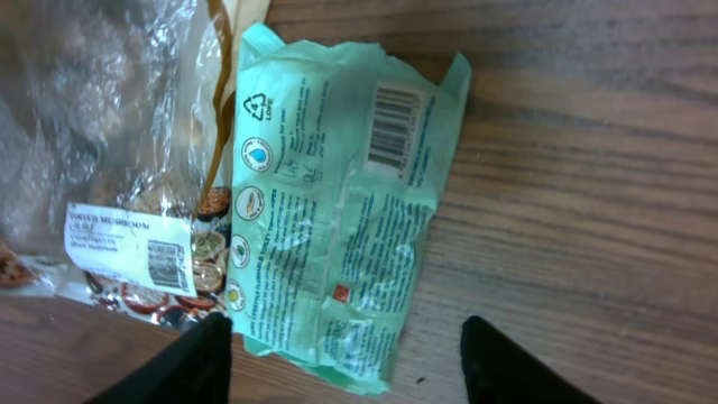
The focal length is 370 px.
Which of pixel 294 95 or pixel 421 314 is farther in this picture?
pixel 421 314

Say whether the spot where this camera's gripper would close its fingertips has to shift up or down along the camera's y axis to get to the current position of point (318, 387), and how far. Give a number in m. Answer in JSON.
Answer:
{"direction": "down", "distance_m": 0.059}

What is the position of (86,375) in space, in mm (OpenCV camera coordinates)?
(-180, 117, 241)

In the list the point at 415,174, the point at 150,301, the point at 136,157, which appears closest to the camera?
the point at 415,174

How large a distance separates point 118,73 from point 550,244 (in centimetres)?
16.7

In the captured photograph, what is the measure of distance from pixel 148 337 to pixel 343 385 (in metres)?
0.136

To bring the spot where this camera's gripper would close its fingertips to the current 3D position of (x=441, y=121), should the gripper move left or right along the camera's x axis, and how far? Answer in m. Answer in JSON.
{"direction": "right", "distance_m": 0.026}

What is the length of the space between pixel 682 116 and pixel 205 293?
0.181 meters

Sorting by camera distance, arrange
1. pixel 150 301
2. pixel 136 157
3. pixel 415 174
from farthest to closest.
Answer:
pixel 150 301
pixel 136 157
pixel 415 174

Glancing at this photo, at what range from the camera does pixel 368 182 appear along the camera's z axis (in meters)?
0.121

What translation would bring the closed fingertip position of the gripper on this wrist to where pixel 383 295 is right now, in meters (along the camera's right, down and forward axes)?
(0.009, -0.002, 0.029)

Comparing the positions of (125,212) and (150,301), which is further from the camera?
(150,301)

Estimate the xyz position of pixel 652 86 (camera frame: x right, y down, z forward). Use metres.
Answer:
(0.087, -0.033, 0.106)

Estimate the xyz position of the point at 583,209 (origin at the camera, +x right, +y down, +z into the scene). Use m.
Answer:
(0.077, 0.003, 0.121)

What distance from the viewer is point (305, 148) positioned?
0.122 m

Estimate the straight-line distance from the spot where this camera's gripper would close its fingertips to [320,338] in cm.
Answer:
4.4

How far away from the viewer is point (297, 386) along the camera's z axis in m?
0.185

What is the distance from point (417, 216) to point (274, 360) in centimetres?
12.0

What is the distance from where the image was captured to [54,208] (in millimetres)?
142

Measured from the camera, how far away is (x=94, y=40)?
0.416 feet

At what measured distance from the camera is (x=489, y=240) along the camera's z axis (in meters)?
0.134

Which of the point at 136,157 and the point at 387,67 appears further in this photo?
the point at 136,157

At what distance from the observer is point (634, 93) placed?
0.108 metres

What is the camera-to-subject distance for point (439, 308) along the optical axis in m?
0.149

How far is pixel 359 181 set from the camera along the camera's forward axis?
122mm

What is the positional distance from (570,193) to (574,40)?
4.8 cm

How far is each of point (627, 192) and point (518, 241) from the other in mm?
37
